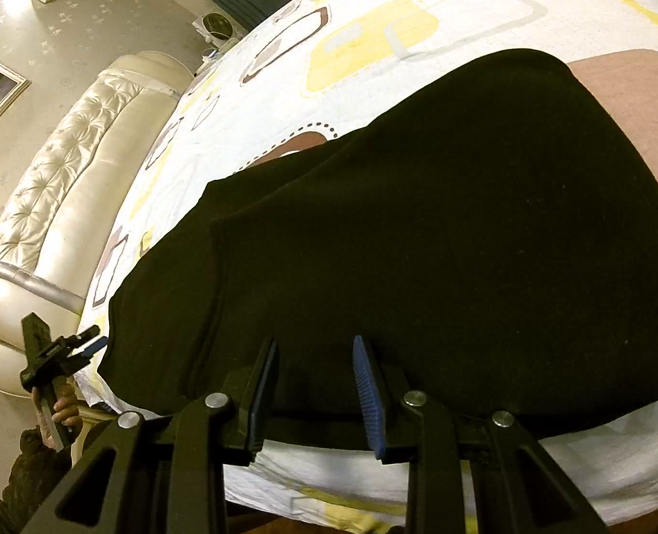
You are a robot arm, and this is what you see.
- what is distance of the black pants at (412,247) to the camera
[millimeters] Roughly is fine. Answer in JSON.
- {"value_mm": 125}
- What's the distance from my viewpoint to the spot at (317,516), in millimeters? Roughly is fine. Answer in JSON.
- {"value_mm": 188}
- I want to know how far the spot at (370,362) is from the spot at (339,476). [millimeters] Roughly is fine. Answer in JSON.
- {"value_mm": 66}
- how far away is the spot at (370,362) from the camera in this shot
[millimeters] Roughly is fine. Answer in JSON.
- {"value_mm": 99}
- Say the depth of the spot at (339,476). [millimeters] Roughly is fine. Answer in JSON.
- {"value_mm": 112}
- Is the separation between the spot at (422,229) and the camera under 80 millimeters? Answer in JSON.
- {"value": false}
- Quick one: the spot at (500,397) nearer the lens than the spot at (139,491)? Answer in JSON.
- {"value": false}
